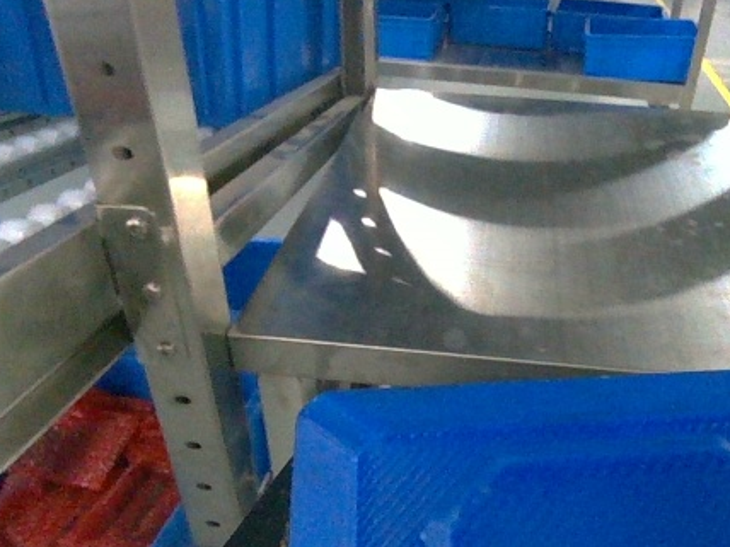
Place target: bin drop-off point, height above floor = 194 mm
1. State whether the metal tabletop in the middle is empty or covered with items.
Empty
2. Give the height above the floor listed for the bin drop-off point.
The bin drop-off point is listed at 194 mm above the floor.
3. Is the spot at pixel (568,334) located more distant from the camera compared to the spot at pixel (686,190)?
No
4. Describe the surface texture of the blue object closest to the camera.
Finely textured, with a raised or recessed outline
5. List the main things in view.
Metal table, metal frame, blue bins, red plastic packaging, white rollers
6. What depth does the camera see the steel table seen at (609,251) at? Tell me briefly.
Depth: 63.2 centimetres.
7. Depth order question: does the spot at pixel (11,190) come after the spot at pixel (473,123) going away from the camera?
No
